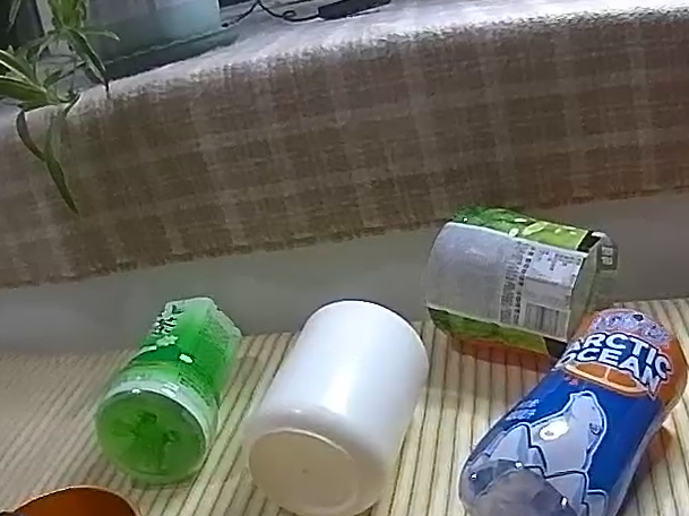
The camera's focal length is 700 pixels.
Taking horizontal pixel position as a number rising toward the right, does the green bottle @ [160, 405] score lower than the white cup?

yes

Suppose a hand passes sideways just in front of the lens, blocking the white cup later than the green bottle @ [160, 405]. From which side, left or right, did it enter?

left

